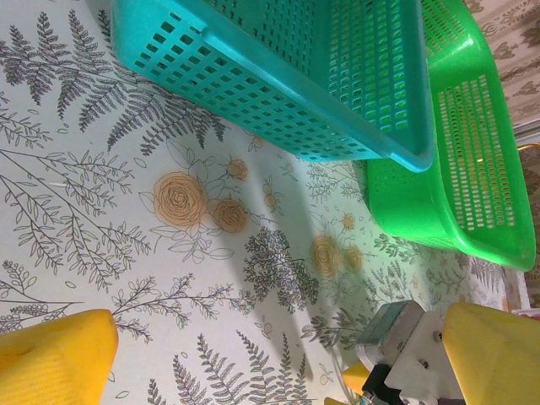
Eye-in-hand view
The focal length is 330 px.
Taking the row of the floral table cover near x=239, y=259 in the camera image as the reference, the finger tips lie below it.
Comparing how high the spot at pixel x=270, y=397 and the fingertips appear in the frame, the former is lower.
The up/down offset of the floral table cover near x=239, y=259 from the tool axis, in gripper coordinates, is 2.9 in down.
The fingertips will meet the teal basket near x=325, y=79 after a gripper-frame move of 2.1 in right, 1.5 in up and 12.2 in forward.
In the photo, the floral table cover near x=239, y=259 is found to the left of the gripper.
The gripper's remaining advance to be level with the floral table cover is 5.3 in.
